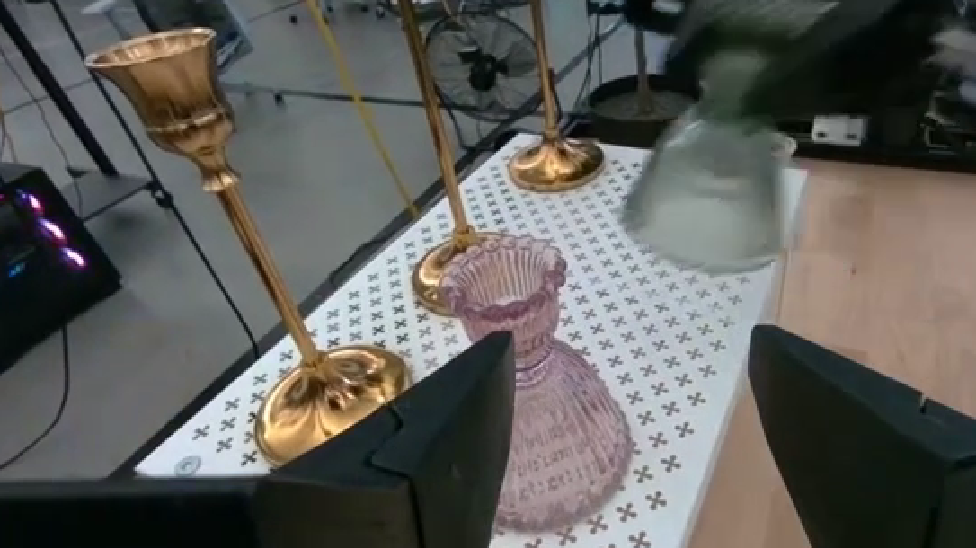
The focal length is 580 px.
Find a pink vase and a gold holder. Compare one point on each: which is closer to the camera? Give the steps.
Pink vase: at (572, 446), depth ~ 19.6 cm
Gold holder: at (160, 67), depth ~ 15.4 cm
Compare the depths: 15.4 < 19.6
Closer: gold holder
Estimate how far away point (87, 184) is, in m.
2.511
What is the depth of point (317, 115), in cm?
320.6
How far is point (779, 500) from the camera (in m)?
0.340
